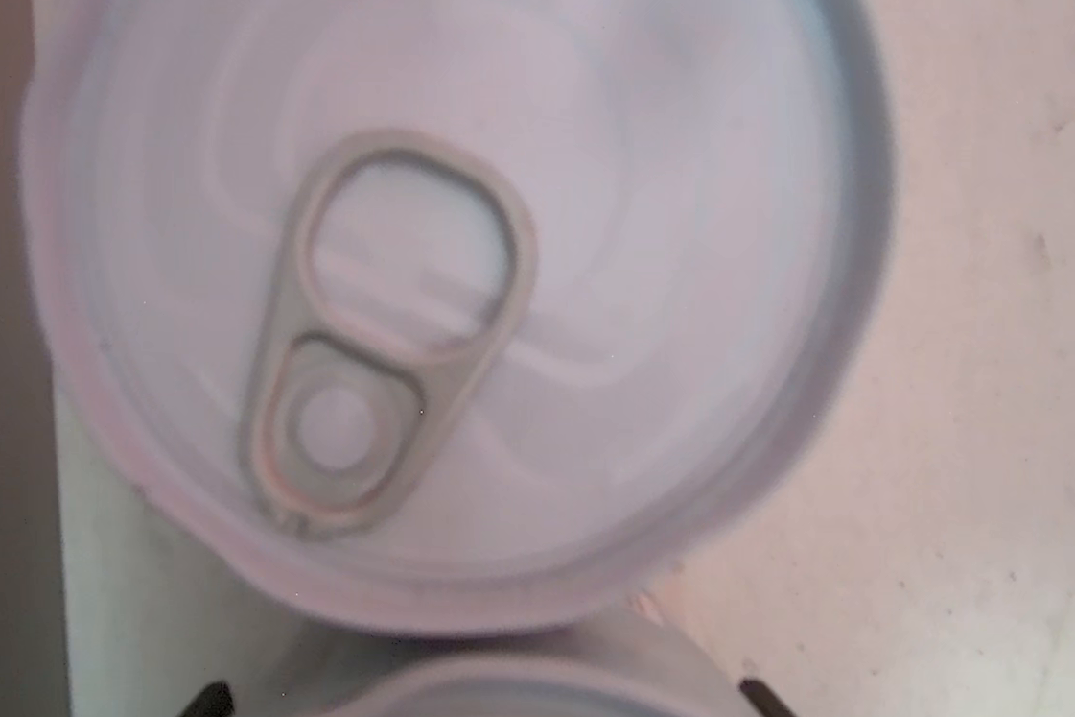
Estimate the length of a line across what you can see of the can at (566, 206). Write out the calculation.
Real size ≈ 7.6 cm
Opposite edges: (25, 206), (889, 206)
Size in the image = 889 - 25 = 864 px
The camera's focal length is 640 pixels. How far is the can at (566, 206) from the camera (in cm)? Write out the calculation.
Distance = focal length * real size / size in the image = 640 * 7.6 / 864 = 5.6 cm
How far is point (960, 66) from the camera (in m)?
0.12
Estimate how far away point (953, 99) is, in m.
0.12
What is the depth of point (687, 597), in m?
0.11
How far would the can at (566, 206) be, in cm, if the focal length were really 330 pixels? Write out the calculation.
Distance = focal length * real size / size in the image = 330 * 7.6 / 864 = 2.9 cm
